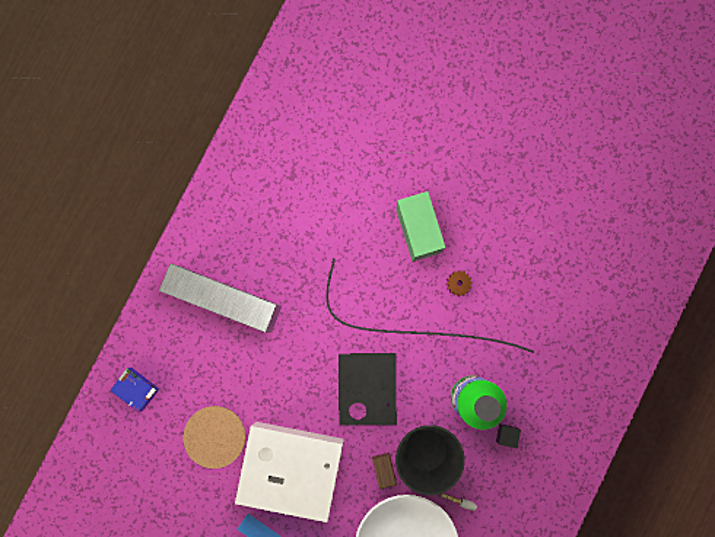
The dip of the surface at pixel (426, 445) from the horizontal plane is 0 deg.
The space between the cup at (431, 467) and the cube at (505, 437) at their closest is 62 mm.
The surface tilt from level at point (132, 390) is 0 deg.
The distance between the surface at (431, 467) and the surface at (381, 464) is 72 mm.
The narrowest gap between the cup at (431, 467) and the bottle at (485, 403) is 22 mm.
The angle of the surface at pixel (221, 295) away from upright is 90 deg.
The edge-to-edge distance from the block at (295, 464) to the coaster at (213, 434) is 10 mm.
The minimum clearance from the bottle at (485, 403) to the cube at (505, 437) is 20 mm.
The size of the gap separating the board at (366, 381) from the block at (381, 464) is 38 mm.
